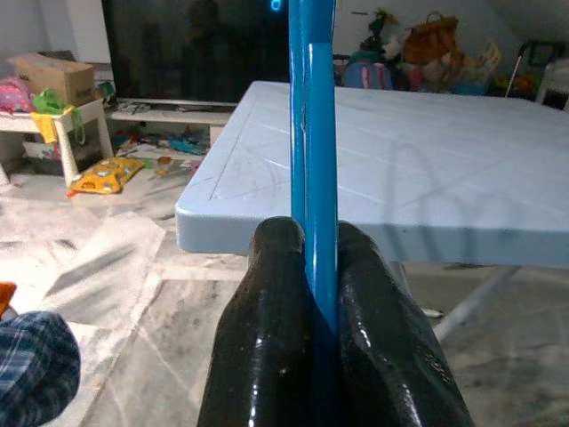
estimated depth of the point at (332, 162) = 8.1 centimeters
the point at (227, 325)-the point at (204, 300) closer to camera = the point at (227, 325)
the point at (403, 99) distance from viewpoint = 87.3 centimeters
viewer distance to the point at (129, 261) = 137.8 centimeters
